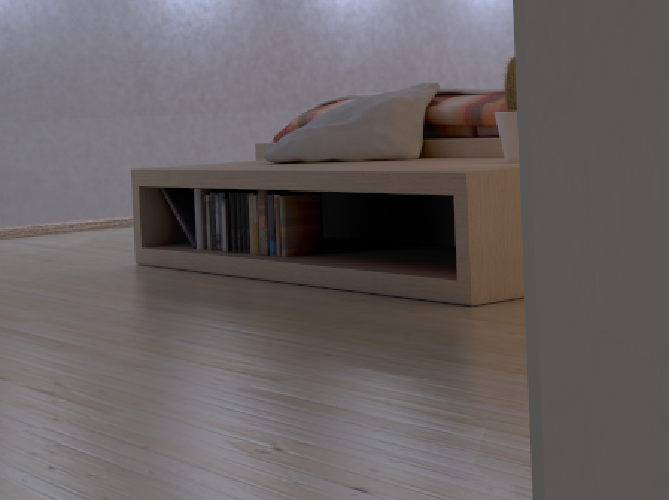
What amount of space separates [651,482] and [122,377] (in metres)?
1.33

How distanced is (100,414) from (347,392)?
398mm

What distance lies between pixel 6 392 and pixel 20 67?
332 cm

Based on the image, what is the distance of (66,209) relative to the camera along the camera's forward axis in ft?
18.1

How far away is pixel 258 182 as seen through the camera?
3626 mm

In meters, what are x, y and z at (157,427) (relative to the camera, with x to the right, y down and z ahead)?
(-0.26, 0.26, 1.96)

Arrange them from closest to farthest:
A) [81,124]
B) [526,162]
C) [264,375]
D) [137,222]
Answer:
1. [526,162]
2. [264,375]
3. [137,222]
4. [81,124]

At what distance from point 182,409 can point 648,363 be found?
40.7 inches

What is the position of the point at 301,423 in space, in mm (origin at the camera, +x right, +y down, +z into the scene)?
(-49, 252, 1954)

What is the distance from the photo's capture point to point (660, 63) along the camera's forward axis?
3.87 feet

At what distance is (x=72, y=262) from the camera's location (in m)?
4.32

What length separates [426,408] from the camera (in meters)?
2.02

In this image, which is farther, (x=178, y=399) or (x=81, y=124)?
(x=81, y=124)

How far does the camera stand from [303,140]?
401 cm

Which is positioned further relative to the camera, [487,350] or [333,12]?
[333,12]

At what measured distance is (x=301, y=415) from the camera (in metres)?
2.00

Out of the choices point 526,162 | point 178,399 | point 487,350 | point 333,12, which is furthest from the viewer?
point 333,12

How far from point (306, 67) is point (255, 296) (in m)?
3.10

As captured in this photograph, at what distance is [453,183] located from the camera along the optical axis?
304 cm

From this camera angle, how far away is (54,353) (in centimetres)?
262

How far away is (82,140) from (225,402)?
361cm

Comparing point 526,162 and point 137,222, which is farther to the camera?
point 137,222

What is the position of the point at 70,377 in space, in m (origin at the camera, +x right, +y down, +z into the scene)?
(-0.47, 0.23, 2.36)
